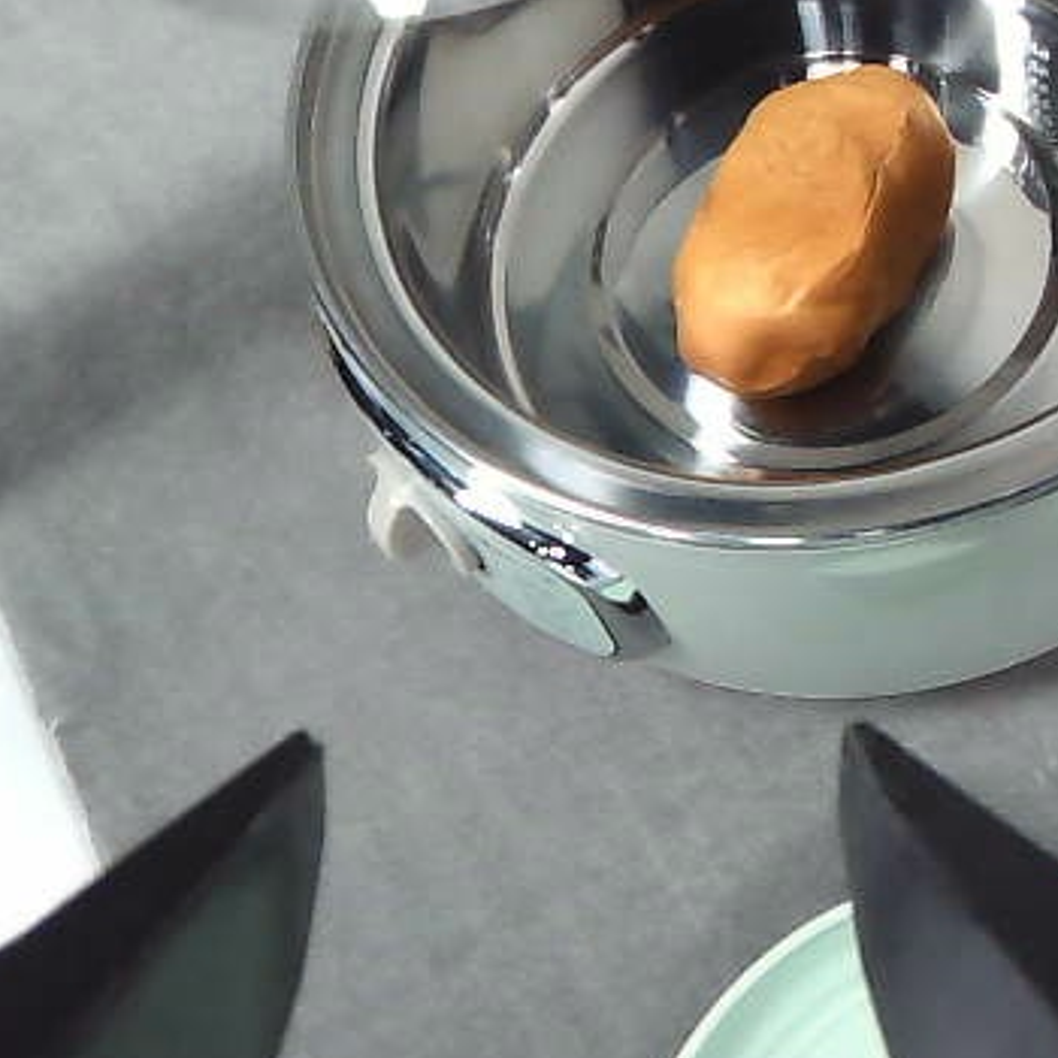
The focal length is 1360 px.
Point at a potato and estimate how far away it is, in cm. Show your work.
Location: (814, 231)
Endpoints: (735, 392), (894, 73)
Apparent span = √((894 - 735)² + (392 - 73)²) = 356 px
Actual span ≈ 8.9 cm
Depth = focal length × actual span / apparent span = 1360 × 8.9 / 356 = 34.0 cm
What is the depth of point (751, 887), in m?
0.366
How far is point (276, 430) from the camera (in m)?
0.460
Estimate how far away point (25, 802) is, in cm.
42.6
